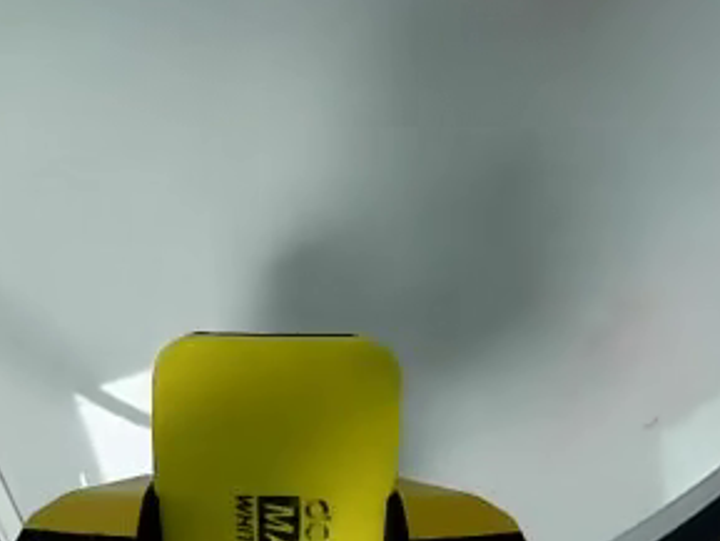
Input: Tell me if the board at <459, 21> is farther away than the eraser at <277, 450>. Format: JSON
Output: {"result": true}
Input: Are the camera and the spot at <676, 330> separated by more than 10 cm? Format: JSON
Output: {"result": true}
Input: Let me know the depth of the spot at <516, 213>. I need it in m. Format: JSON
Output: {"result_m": 0.188}
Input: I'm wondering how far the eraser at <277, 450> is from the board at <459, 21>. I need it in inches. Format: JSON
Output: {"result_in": 6.6}
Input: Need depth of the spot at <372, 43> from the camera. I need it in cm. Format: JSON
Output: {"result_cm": 18.1}
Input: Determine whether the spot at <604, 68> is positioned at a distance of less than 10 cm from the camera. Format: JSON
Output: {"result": false}
